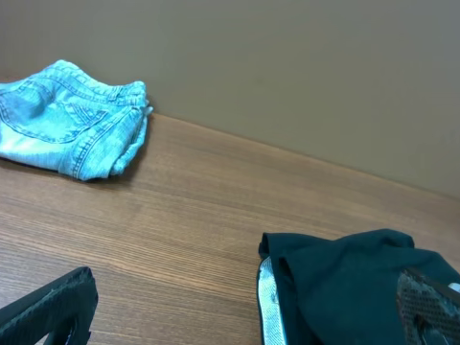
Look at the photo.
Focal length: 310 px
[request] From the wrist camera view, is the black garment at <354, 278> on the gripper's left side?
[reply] no
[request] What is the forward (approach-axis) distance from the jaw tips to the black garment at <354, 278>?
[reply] about 18.3 cm
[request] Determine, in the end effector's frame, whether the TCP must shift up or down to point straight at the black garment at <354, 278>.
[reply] down
